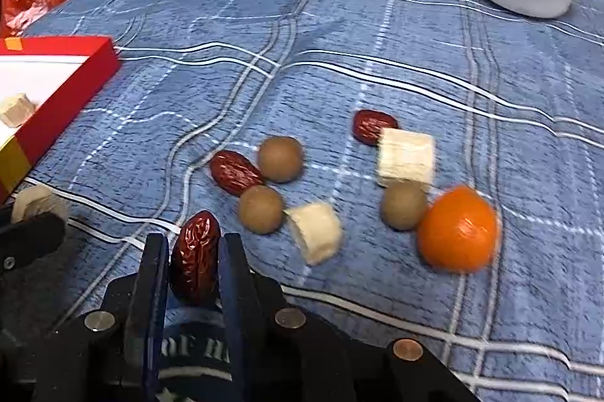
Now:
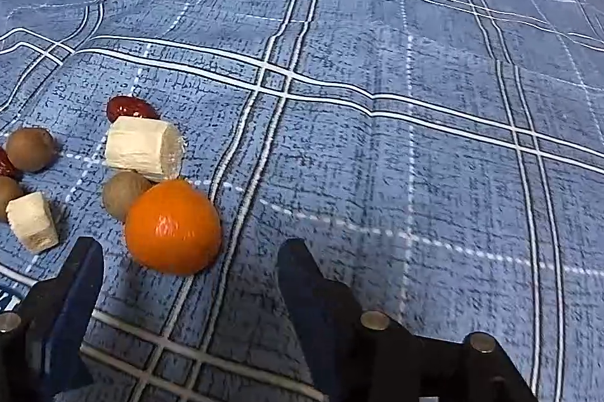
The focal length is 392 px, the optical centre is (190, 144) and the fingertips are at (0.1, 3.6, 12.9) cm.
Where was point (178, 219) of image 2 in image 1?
[476, 223]
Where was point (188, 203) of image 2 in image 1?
[482, 209]
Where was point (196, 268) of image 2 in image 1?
[476, 267]
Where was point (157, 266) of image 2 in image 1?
[452, 268]
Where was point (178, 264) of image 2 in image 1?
[474, 264]
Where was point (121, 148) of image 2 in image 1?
[395, 159]
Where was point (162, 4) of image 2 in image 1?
[360, 24]
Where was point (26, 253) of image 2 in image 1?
[297, 265]
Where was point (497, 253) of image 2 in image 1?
out of view
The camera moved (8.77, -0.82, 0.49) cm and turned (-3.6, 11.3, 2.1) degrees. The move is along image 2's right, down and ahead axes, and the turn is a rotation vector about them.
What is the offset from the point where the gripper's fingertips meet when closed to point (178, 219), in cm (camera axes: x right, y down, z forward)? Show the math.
Match in image 1: (476, 223)
Lens distortion: too large to triangulate
Estimated depth ≈ 13.0 cm
Right of the camera = (x - centre x) · depth / focal length = (178 - 190) · 13.0 / 392 = -0.4 cm
Down from the camera = (y - centre y) · depth / focal length = (219 - 144) · 13.0 / 392 = 2.5 cm
Offset = (right, down, depth) - fingertips = (-0.4, 2.5, 13.0) - (0.1, 3.6, 12.9) = (-0.5, -1.1, 0.1) cm
Between the fingers? maybe
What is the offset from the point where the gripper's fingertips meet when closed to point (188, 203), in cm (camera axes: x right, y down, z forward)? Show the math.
Match in image 1: (482, 209)
Lens distortion: too large to triangulate
Estimated depth ≈ 13.3 cm
Right of the camera = (x - centre x) · depth / focal length = (188 - 190) · 13.3 / 392 = -0.1 cm
Down from the camera = (y - centre y) · depth / focal length = (203 - 144) · 13.3 / 392 = 2.0 cm
Offset = (right, down, depth) - fingertips = (-0.1, 2.0, 13.3) - (0.1, 3.6, 12.9) = (-0.2, -1.6, 0.4) cm
Between the fingers? maybe
